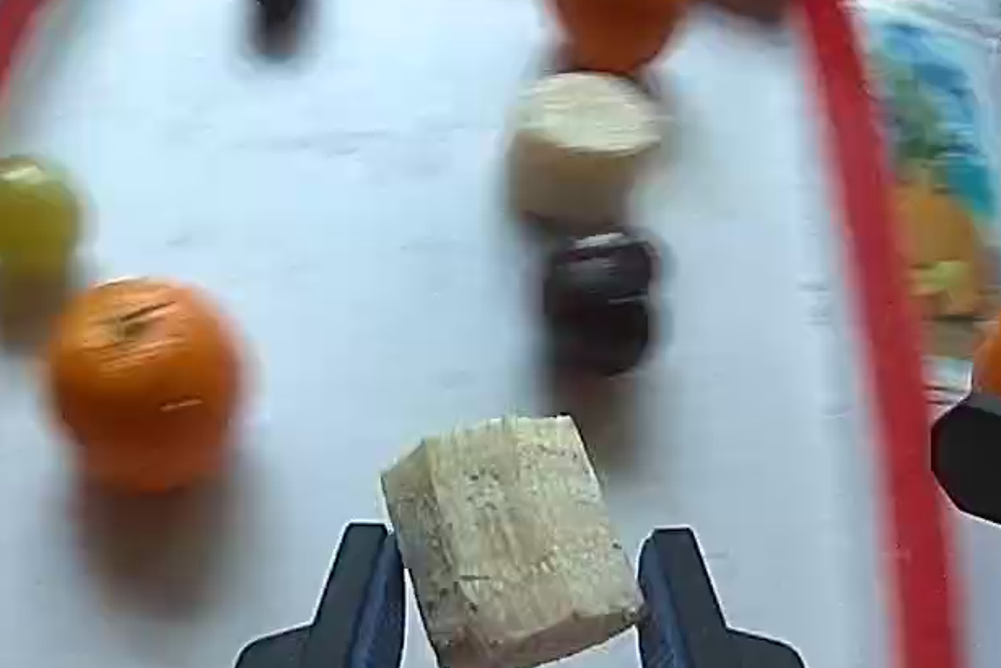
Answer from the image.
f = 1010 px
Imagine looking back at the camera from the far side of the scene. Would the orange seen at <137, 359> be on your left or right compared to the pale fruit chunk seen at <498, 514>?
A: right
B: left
A

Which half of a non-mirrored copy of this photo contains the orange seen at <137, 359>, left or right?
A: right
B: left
B

